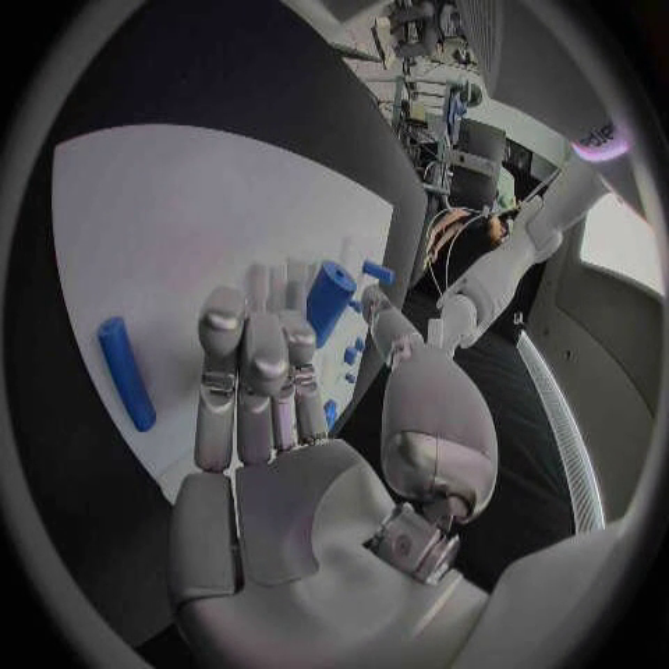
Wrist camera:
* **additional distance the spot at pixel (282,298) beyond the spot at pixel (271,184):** 4.5 centimeters
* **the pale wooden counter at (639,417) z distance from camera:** Not in view
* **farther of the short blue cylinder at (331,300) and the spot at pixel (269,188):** The short blue cylinder at (331,300)
